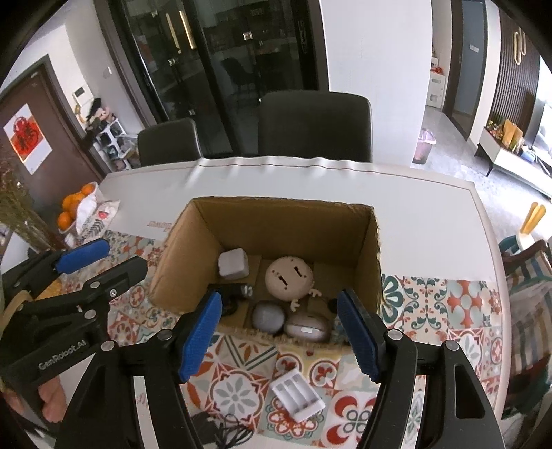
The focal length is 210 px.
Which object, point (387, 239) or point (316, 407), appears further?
point (387, 239)

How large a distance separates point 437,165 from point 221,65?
1.927m

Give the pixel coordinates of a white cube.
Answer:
(233,264)

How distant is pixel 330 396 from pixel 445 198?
477 millimetres

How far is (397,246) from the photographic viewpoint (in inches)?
13.61

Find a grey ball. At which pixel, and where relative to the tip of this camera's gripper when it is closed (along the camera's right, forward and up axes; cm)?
(268,316), offset (-1.6, 15.5, -7.3)

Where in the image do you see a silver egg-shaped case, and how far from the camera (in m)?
(307,328), 0.266 m

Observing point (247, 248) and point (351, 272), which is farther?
point (247, 248)

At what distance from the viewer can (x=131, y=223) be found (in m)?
0.509

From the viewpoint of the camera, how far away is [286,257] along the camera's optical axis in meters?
0.328

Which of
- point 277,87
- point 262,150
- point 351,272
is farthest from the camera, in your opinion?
point 277,87

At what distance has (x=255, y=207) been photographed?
255 mm

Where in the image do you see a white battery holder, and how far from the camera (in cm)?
(297, 394), 23.8 cm

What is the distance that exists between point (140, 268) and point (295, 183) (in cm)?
40.0

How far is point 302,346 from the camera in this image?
0.154 m

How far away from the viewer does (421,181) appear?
0.422 meters

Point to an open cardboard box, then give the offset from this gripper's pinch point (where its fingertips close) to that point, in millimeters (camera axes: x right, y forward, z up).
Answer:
[193, 241], offset (-122, 154, 31)

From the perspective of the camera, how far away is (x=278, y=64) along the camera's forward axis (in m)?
1.008

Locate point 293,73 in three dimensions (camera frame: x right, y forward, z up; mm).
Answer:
(90, 1044, 1031)

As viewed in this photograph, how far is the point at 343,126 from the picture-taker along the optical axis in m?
0.572

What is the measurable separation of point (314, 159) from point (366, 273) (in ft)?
1.208

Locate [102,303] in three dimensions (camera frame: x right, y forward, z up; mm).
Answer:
(-102, 86, -38)
